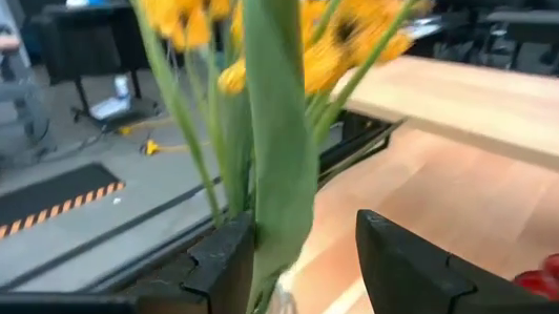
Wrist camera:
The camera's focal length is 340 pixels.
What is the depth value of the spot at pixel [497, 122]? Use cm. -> 28.1 centimeters
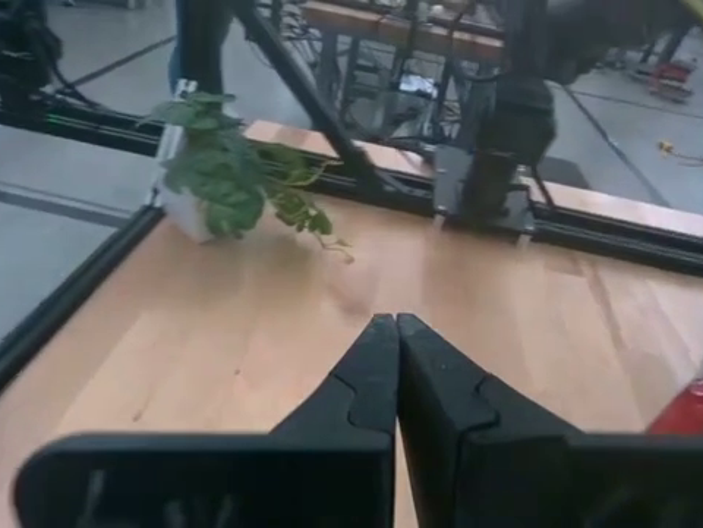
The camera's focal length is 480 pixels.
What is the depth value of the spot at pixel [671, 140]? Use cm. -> 381.1 centimeters
